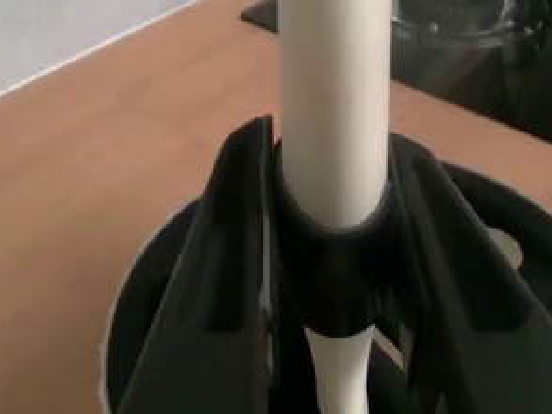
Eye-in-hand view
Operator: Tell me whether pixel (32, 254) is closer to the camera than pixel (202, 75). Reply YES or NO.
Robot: YES
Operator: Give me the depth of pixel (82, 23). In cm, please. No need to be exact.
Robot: around 67 centimeters
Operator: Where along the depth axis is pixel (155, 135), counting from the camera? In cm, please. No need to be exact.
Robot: around 56 centimeters
